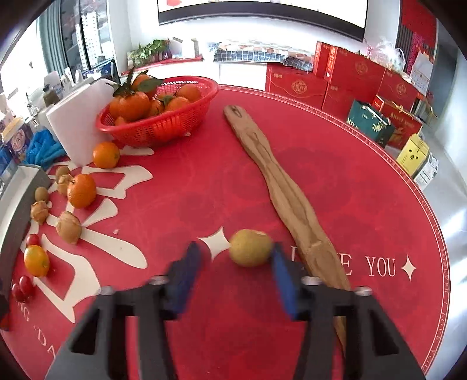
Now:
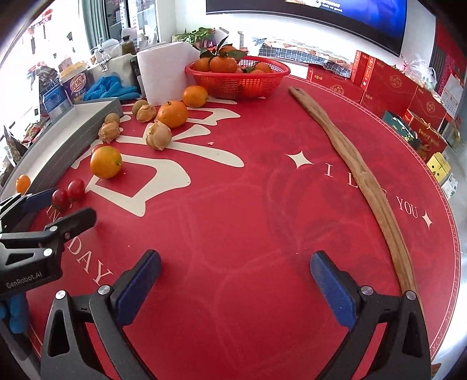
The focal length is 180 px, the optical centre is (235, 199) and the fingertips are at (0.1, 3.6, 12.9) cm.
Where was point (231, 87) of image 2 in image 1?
[140, 137]
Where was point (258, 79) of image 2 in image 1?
[174, 117]
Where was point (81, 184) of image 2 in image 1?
[28, 281]
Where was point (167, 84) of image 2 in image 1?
[83, 141]
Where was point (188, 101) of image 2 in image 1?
[98, 164]
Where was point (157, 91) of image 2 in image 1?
[75, 151]
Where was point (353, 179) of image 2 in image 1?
[297, 256]
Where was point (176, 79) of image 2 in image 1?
[92, 131]
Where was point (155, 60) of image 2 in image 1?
[68, 115]
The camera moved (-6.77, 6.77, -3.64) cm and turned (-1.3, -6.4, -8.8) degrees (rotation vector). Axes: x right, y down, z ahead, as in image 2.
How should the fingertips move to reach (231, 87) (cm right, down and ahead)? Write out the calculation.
Match in image 1: (140, 137)
Lens distortion: too large to triangulate
Depth ≈ 21.3 cm
Right of the camera ≈ -0.6 cm
Down from the camera ≈ -15.4 cm
Offset = (right, down, depth) - fingertips = (-0.6, -15.4, 21.3) - (0.1, 3.6, 12.9) = (-0.7, -19.0, 8.4) cm
Between the fingers? no
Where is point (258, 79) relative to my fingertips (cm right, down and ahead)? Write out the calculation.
Match in image 1: (174, 117)
Lens distortion: too large to triangulate
Depth ≈ 20.0 cm
Right of the camera ≈ 3.0 cm
Down from the camera ≈ -16.0 cm
Offset = (right, down, depth) - fingertips = (3.0, -16.0, 20.0) - (0.1, 3.6, 12.9) = (2.9, -19.6, 7.1) cm
Between the fingers? no
